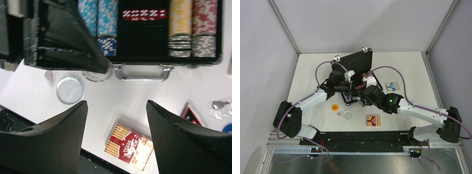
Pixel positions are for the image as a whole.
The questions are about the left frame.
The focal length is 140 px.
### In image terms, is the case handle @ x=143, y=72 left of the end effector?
No

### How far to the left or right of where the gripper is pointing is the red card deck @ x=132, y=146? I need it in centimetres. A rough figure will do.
Right 3 cm

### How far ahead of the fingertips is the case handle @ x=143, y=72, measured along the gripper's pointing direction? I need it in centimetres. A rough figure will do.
14 cm

